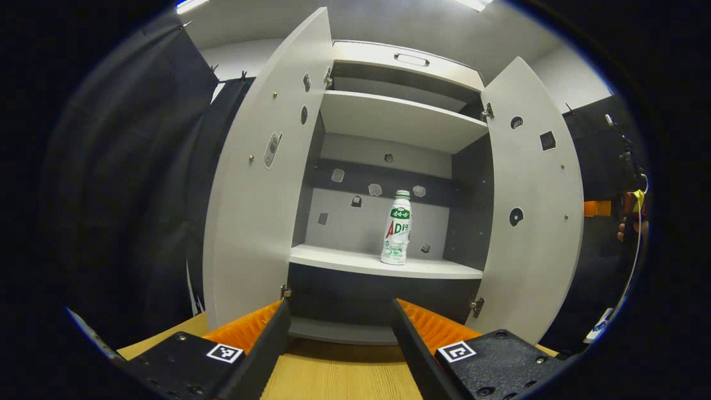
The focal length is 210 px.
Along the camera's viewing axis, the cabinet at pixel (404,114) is 20.3 in out.
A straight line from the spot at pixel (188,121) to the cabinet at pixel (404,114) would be 38.7 in long.
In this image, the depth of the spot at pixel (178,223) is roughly 26.7 in.
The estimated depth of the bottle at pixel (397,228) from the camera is 18.6 in.
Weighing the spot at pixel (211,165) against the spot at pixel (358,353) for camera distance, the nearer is the spot at pixel (358,353).
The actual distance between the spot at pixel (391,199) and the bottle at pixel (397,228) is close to 9.5 in.
